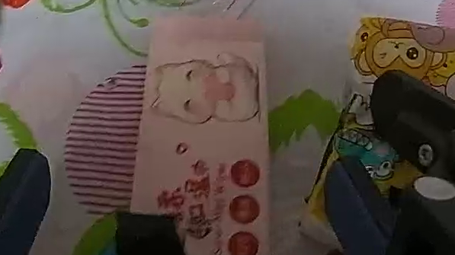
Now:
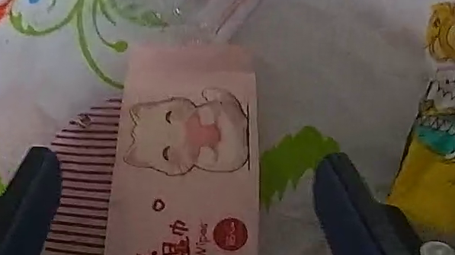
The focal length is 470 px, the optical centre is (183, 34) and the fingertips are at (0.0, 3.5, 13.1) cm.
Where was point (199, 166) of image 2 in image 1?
[217, 116]
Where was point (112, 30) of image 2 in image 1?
[134, 9]
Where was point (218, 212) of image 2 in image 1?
[234, 154]
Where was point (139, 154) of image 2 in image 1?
[163, 106]
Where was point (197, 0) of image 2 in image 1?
out of view
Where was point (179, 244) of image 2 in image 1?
[200, 182]
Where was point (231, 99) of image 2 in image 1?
[243, 62]
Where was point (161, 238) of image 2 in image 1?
[184, 177]
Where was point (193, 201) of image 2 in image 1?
[212, 145]
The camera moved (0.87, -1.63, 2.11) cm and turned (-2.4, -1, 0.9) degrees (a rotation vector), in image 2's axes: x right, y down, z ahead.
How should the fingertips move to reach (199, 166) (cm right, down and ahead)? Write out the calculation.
Same point in image 1: (217, 116)
Lens distortion: small
Without the rotation = (217, 116) rotated by (2.4, 1, -0.9) degrees = (226, 95)
Disparity in y = 95 - 166 = -71 px
Pixels from centre = 95 - 34 = 61 px
Depth = (focal length * move down - pixels from centre * move ahead) / disparity = (470 * (-1.63) - 61 * 2.11) / (-71) = (-766.1 - 128.71) / (-71) = -894.81 / (-71) = 12.6 cm
Right of the camera ~ 0.4 cm
Down from the camera ~ 3.7 cm
From the fingertips = (right, down, depth) - fingertips = (0.4, 3.7, 12.6) - (0.0, 3.5, 13.1) = (0.4, 0.2, -0.5) cm
Would closing now pinch that exact spot? yes
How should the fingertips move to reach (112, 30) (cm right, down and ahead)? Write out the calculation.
Same point in image 1: (134, 9)
Lens distortion: small
Without the rotation = (134, 9) rotated by (2.4, 1, -0.9) degrees = (142, -10)
Disparity in y = -10 - 30 = -40 px
Pixels from centre = -10 - 34 = -44 px
Depth = (focal length * move down - pixels from centre * move ahead) / disparity = (470 * (-1.63) - (-44) * 2.11) / (-40) = (-766.1 - (-92.84)) / (-40) = -673.26 / (-40) = 16.8 cm
Right of the camera = (x - centre x) * depth / focal length = (112 - 183) * 16.8 / 470 = -2.5 cm
Down from the camera = (y - centre y) * depth / focal length = (30 - 34) * 16.8 / 470 = -0.1 cm
From the fingertips = (right, down, depth) - fingertips = (-2.5, -0.1, 16.8) - (0.0, 3.5, 13.1) = (-2.5, -3.6, 3.7) cm
Would closing now pinch that exact spot? no
